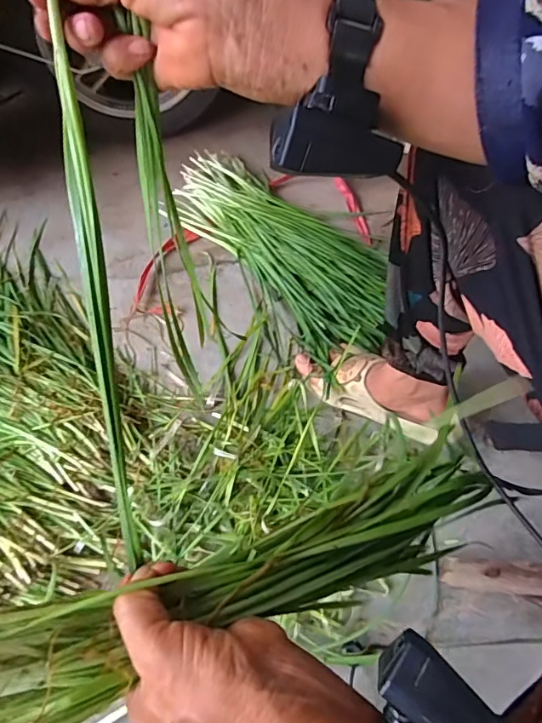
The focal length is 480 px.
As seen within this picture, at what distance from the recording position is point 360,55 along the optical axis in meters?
0.251

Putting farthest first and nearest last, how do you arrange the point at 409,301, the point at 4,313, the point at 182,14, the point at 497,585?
the point at 4,313 > the point at 497,585 > the point at 409,301 > the point at 182,14

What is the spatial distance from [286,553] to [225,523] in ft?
1.223

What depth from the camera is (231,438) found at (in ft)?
2.351

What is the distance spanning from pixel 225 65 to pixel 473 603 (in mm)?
701

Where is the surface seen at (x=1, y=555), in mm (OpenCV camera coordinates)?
(-348, 251, 626)

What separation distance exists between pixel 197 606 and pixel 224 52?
315 millimetres

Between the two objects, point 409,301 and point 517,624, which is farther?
point 517,624

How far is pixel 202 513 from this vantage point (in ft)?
2.225

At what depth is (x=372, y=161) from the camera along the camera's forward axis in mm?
269

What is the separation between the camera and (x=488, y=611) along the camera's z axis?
65.6 cm

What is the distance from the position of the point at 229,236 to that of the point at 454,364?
0.451m

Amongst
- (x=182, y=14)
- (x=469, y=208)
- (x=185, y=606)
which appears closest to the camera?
(x=182, y=14)

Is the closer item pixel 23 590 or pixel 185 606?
pixel 185 606

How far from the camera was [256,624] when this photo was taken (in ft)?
0.906

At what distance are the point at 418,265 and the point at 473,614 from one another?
50.4 cm

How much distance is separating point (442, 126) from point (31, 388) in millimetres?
640

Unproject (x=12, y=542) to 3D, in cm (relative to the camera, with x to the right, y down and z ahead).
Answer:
(-33.7, 23.5, 63.1)

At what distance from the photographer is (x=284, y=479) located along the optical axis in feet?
2.285

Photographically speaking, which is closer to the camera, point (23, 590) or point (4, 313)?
point (23, 590)

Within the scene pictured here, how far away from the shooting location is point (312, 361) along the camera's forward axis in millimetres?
742

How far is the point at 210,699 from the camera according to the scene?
24.0 centimetres

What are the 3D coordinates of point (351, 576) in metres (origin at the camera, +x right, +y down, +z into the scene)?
(0.058, 0.153, 0.344)
